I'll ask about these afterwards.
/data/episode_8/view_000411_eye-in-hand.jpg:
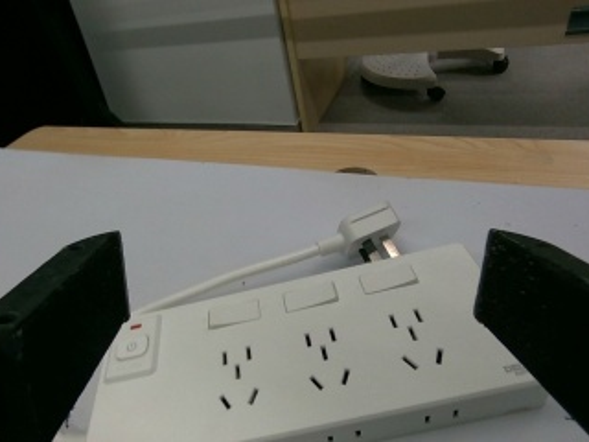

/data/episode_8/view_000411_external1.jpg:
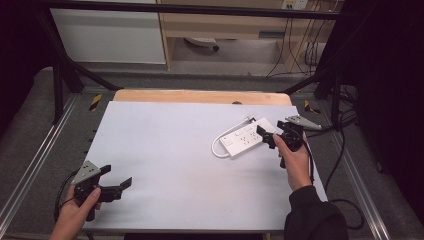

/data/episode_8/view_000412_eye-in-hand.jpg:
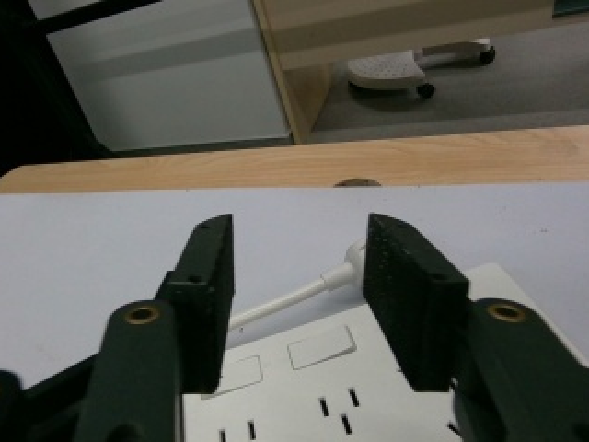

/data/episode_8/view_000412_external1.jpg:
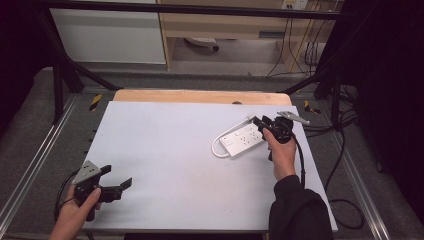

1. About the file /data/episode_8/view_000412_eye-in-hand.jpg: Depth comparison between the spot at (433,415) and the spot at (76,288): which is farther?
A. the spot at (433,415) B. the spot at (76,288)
B
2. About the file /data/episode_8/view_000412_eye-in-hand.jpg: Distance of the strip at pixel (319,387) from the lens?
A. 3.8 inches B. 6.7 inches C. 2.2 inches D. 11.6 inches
B
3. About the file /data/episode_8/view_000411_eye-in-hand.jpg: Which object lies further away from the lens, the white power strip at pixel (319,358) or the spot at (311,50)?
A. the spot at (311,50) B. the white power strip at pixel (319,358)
A
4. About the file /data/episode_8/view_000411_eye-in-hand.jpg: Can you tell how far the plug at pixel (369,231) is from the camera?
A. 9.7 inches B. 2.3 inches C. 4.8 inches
A
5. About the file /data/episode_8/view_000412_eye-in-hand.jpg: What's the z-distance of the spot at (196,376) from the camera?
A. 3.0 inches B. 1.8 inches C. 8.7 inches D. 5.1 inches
A
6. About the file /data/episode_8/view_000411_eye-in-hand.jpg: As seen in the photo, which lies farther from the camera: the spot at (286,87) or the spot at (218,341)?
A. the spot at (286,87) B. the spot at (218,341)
A
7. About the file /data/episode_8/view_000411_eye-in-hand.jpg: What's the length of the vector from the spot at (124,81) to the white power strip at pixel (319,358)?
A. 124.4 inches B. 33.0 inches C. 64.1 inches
C
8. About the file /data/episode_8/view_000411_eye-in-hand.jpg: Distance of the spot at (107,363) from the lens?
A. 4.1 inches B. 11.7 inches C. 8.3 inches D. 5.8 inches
C
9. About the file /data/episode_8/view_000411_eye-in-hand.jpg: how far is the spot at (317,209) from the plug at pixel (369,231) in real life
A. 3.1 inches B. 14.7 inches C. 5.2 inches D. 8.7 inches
A
